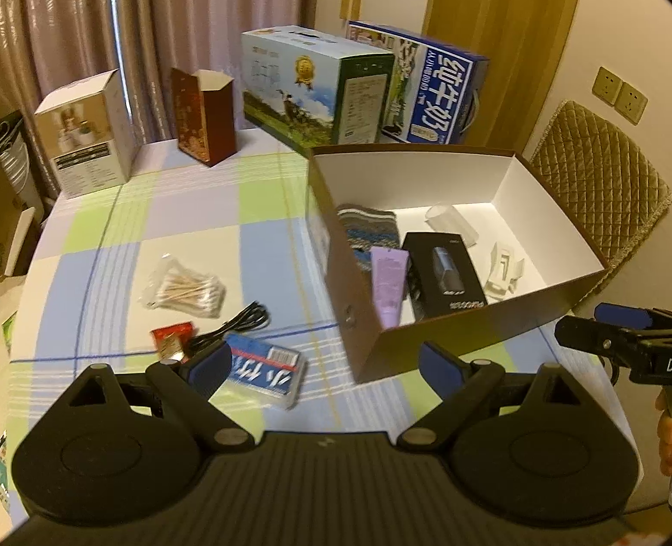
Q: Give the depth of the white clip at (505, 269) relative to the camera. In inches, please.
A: 15.9
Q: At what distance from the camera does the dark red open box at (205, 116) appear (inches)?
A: 16.8
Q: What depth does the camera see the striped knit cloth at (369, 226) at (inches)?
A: 16.7
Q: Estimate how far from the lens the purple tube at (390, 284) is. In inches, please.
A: 14.0
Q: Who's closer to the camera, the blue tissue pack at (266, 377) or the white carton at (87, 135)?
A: blue tissue pack
